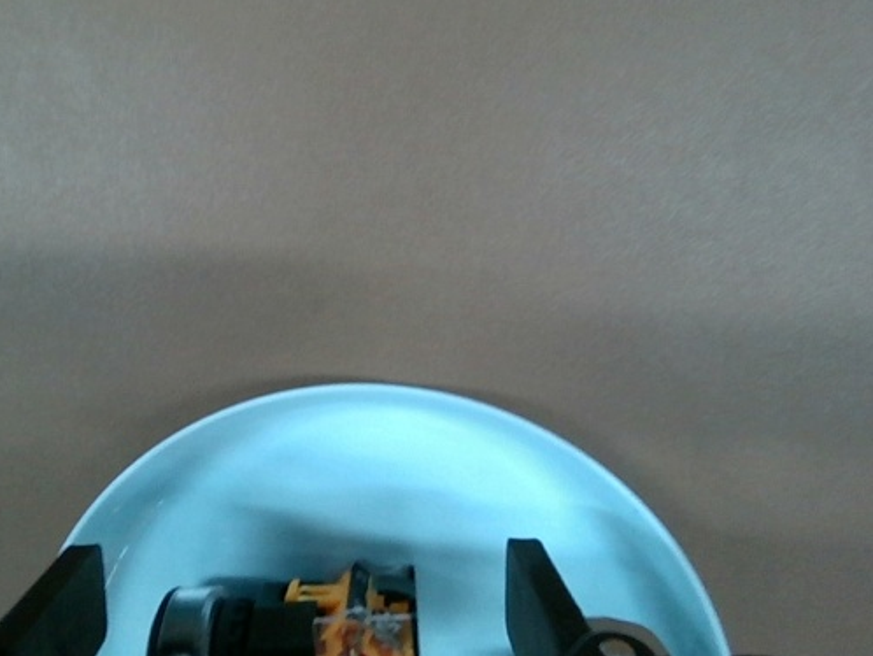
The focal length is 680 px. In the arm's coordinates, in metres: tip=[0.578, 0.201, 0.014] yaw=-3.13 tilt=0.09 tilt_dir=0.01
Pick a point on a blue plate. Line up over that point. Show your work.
Blue plate: pixel (302, 483)
Spot straight below the gripper: (322, 519)
Error right in the image ~ -0.005 m
Error up in the image ~ 0.010 m
Image right, in the arm's axes = (cos(yaw), sin(yaw)) = (cos(-3.13), sin(-3.13)) = (-1.000, -0.012)
Image up, in the arm's axes = (-sin(yaw), cos(yaw)) = (0.012, -1.000)
Move = error right * image right + error up * image up = -0.005 * (-1.000, -0.012) + 0.010 * (0.012, -1.000) = (0.005, -0.010) m
Target = tip + move = (0.578, 0.201) + (0.005, -0.010) = (0.583, 0.191) m
Distance to move = sqrt(0.005**2 + (-0.010)**2) = 0.011 m
Already lined up (within 0.02 m)? 0.011 < 0.02, so yes
